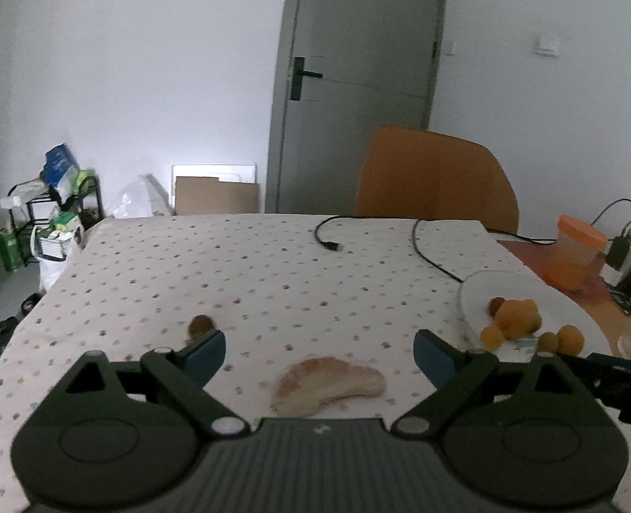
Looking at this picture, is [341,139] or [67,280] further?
[341,139]

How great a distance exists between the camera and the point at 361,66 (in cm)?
140.2

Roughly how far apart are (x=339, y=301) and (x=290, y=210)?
1443mm

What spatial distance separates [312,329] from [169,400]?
0.22 metres

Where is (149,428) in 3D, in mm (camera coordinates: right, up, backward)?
(-36, -36, -53)

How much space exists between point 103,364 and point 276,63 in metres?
1.60

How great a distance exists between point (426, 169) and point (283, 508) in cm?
78.8

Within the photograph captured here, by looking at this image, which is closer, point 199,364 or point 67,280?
point 199,364

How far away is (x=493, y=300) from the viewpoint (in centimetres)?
31.4

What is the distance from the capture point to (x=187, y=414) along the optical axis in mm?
64

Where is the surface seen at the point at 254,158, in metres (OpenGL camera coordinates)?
(-0.316, 0.507, -1.572)

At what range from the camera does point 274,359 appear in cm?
24.9

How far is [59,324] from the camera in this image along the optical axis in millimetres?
233

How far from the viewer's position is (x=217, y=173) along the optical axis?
1543 millimetres

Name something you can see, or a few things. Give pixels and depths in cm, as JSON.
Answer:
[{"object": "orange moulded chair", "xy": [435, 179], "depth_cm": 74.6}, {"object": "black lever handle", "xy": [298, 77], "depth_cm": 138.5}, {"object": "flat brown cardboard box", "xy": [217, 195], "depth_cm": 153.3}]

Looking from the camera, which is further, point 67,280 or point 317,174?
point 317,174

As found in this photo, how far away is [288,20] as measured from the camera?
1225mm

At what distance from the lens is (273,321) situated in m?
0.29
